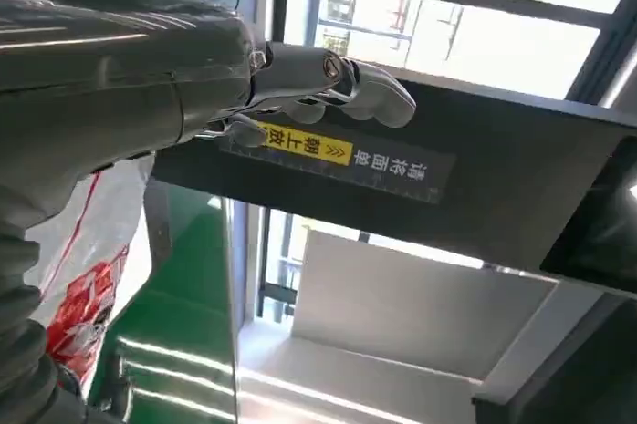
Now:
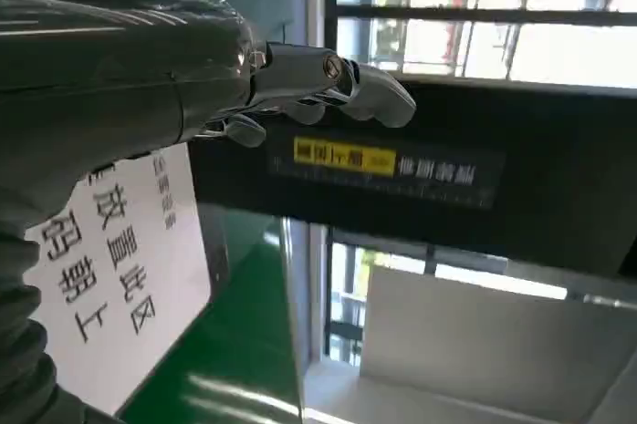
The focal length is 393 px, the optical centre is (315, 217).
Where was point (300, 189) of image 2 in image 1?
[254, 171]
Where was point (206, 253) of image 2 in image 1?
[148, 227]
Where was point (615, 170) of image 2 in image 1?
[547, 179]
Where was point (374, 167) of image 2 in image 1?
[330, 156]
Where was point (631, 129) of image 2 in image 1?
[565, 144]
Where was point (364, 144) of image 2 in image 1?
[321, 133]
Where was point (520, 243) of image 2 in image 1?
[459, 237]
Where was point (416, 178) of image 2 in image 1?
[371, 170]
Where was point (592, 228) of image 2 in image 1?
[522, 228]
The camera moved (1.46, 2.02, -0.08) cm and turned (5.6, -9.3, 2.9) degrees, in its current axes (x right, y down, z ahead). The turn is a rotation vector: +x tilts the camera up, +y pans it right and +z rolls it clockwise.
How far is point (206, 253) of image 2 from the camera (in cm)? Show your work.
Same point in image 1: (148, 227)
Lens distortion: small
Without the rotation = (148, 227) rotated by (-5.6, 9.3, -2.9) degrees = (220, 271)
Parallax in y = 271 − 253 = 18 px
Pixels from centre = 271 − 217 = 54 px
Depth = (focal length × move down − pixels from centre × move ahead) / parallax = (393 × 2.02 − 54 × (-0.08)) / 18 = (793.86 − (-4.32)) / 18 = 798.18 / 18 = 44.3 cm
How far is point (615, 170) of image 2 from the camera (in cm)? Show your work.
Same point in image 1: (547, 179)
Lens distortion: small
Without the rotation = (547, 179) rotated by (-5.6, 9.3, -2.9) degrees = (639, 201)
Parallax in y = 201 − 170 = 31 px
Pixels from centre = 201 − 217 = -16 px
Depth = (focal length × move down − pixels from centre × move ahead) / parallax = (393 × 2.02 − (-16) × (-0.08)) / 31 = (793.86 − 1.28) / 31 = 792.58 / 31 = 25.6 cm
